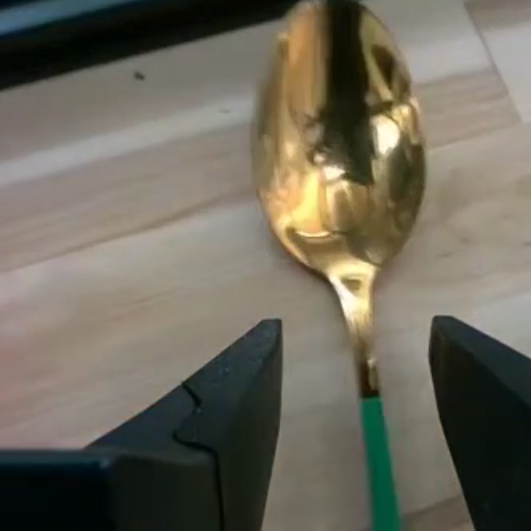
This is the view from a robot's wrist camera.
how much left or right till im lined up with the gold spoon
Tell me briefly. For the gold spoon: 0.005 meters left.
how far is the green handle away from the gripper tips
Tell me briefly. Approximately 0.016 meters.
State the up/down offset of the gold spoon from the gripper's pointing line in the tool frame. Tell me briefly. Estimate: 0.041 meters up.
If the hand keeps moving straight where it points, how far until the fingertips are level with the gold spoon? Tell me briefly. Close to 0.021 meters.
